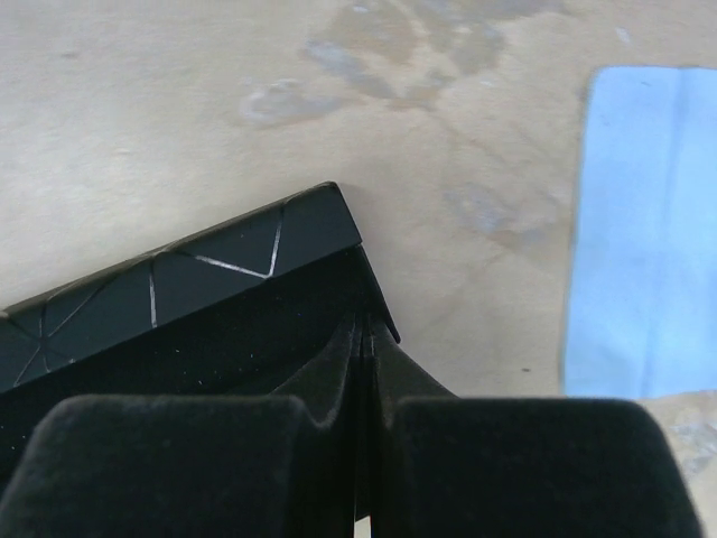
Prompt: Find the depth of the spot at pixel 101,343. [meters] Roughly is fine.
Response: About 0.15 meters.

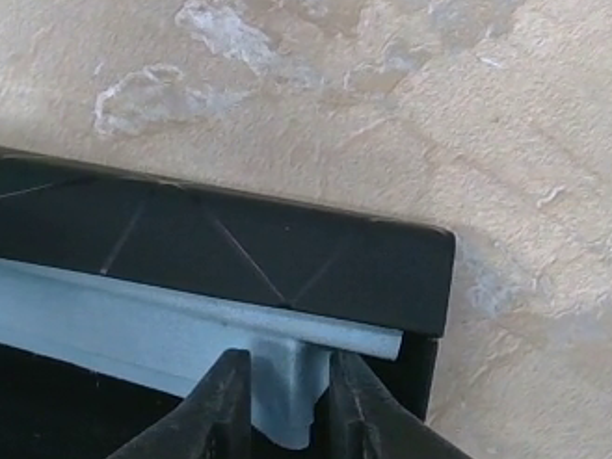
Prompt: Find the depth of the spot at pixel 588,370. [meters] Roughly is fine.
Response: About 0.16 meters.

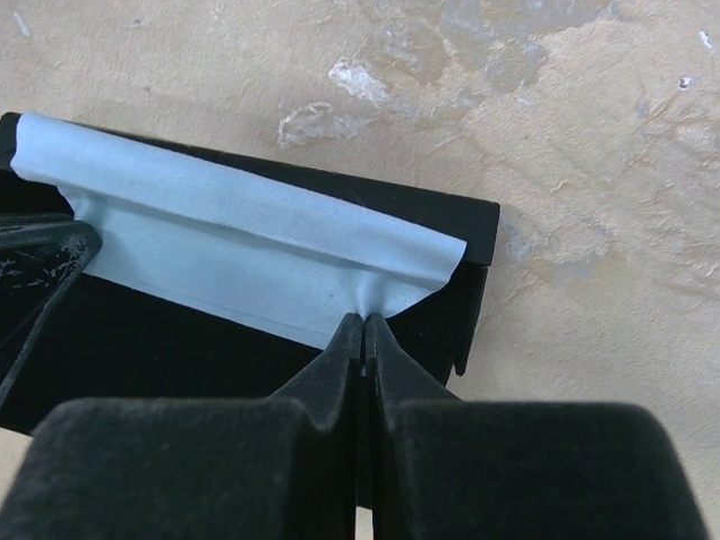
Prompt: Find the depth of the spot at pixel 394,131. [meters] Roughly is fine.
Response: About 0.15 meters.

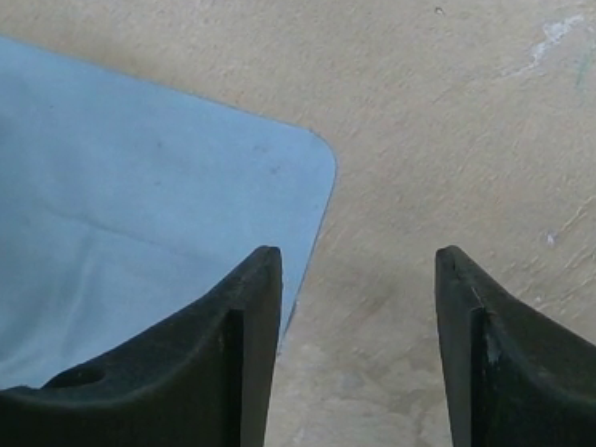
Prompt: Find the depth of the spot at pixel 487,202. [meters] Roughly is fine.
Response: About 0.20 meters.

